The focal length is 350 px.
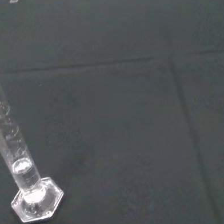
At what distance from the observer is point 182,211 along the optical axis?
0.399 meters

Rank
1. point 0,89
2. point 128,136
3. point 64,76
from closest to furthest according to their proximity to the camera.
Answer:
point 0,89, point 128,136, point 64,76

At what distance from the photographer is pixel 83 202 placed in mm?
422

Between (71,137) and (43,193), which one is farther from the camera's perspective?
(71,137)

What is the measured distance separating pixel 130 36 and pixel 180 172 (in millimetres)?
338

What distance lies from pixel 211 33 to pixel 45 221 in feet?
1.498

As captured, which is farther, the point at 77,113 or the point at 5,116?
the point at 77,113

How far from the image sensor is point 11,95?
0.589m

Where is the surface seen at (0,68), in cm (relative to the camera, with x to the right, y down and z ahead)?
(-20.6, -8.0, 65.1)

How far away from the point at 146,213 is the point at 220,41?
37.4 cm

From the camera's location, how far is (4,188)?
0.452 metres

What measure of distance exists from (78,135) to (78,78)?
0.137 m

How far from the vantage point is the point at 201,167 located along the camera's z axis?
0.439 metres

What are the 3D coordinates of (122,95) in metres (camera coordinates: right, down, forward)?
(0.016, -0.027, 0.559)

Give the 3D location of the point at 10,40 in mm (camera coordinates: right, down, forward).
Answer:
(-208, -146, 721)

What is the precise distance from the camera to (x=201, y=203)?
0.404 meters

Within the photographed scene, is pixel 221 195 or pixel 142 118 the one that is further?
pixel 142 118

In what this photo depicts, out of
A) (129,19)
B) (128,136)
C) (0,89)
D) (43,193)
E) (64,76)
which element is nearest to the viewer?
(0,89)

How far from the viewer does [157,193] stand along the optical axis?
420 millimetres

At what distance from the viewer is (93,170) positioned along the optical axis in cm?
45.5

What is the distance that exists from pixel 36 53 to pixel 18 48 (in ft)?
0.156

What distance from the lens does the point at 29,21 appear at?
0.772 m

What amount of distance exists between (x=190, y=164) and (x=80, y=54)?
31.9 centimetres
